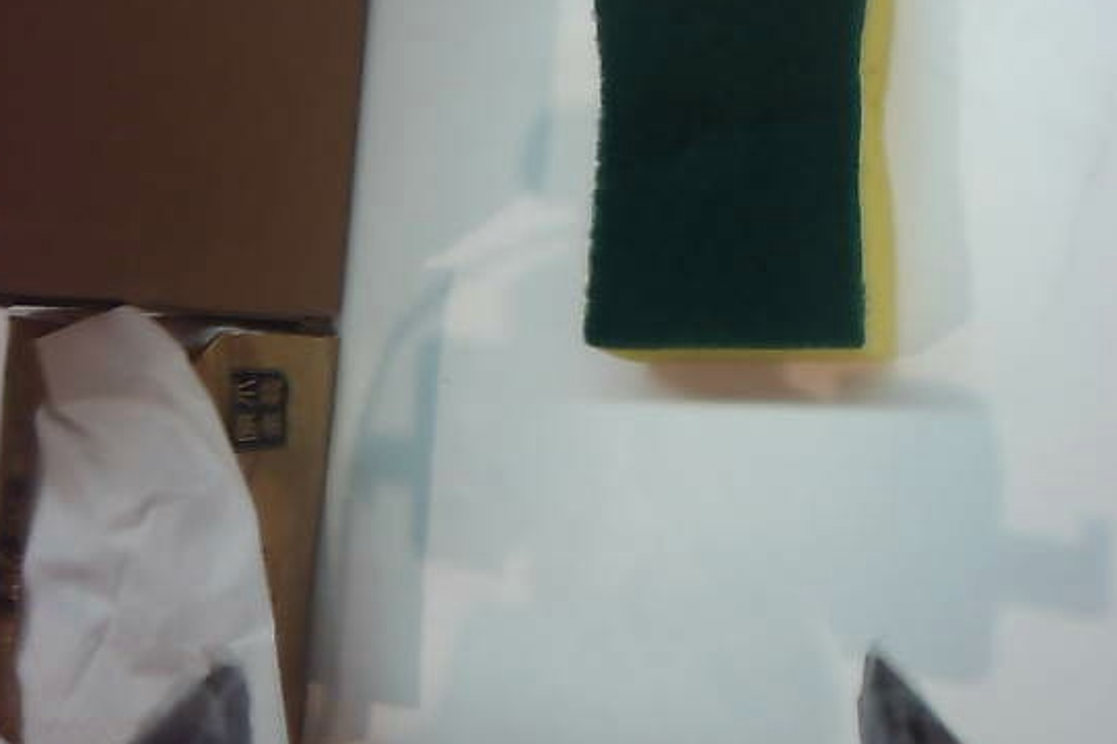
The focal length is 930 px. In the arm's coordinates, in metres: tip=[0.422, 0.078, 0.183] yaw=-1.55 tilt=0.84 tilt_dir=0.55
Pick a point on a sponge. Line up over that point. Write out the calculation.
Sponge: at (740, 118)
Spot straight below the gripper: (913, 548)
Gap right in the picture ≈ -0.029 m
Gap up in the picture ≈ 0.098 m
Picture right, in the arm's axes = (cos(yaw), sin(yaw)) = (cos(-1.55), sin(-1.55)) = (0.021, -1.000)
Picture up, in the arm's axes = (-sin(yaw), cos(yaw)) = (1.000, 0.021)
Move = gap right × picture right + gap up × picture up = -0.029 × (0.021, -1.000) + 0.098 × (1.000, 0.021) = (0.097, 0.031) m
New position = tip + move = (0.422, 0.078) + (0.097, 0.031) = (0.519, 0.109) m
Distance to move = √(0.097² + 0.031²) = 0.102 m
Lined up before the move (within 0.02 m)? 0.102 ≥ 0.02, so no
